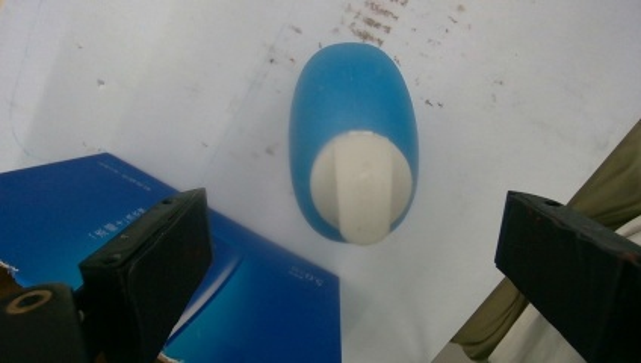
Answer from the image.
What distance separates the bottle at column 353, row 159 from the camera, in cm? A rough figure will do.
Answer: 10 cm
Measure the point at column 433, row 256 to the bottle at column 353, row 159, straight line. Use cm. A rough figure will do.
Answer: 25 cm
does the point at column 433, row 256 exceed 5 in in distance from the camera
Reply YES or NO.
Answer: YES
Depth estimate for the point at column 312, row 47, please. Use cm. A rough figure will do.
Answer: 27 cm
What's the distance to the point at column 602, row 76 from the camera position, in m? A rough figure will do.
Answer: 0.27 m
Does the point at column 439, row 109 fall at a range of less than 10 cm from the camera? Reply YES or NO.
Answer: NO
